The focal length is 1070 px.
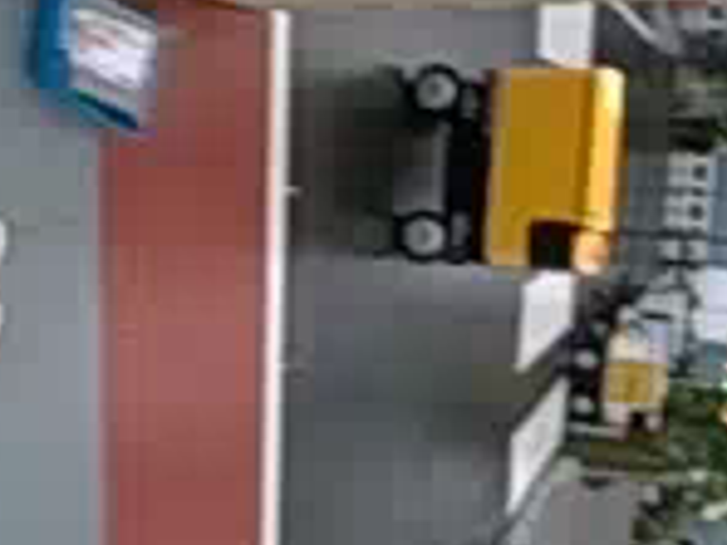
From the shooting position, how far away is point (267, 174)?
297.1 centimetres

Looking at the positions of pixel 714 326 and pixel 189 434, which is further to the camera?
pixel 714 326

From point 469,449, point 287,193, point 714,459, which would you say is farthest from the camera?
point 714,459

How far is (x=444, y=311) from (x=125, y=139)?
2852mm

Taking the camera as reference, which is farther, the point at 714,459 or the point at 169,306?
the point at 714,459

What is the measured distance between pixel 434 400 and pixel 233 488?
2.078 metres

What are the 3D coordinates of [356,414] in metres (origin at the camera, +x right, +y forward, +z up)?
(-0.034, 3.850, -0.519)

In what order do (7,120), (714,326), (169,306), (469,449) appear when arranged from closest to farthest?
(7,120) < (169,306) < (469,449) < (714,326)

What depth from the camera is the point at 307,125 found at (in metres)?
3.250

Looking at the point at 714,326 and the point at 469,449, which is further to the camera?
the point at 714,326

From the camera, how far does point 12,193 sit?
188.3 centimetres

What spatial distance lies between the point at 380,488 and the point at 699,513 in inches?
205.81

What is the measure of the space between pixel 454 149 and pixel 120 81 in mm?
2266

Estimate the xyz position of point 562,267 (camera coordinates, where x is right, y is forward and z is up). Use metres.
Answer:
(0.701, 3.925, 0.011)

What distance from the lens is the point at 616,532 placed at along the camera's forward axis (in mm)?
9698

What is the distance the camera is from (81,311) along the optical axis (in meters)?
2.110

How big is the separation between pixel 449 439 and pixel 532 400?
2096 mm

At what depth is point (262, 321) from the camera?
117.65 inches

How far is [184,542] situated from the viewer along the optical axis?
2.614m

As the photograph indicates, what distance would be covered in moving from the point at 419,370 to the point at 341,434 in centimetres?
94.4

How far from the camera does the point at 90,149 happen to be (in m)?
2.121

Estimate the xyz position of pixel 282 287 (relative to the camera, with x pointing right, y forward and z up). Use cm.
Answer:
(-24.6, 315.8, -4.7)

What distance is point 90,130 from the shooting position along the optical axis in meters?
2.107
